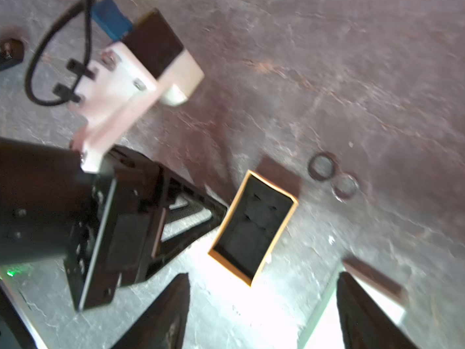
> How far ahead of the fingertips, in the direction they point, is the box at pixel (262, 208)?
about 0.10m
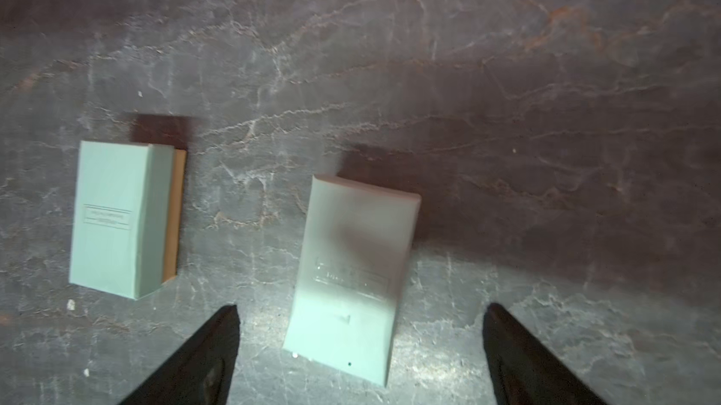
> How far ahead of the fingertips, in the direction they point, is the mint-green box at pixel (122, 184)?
about 0.07m
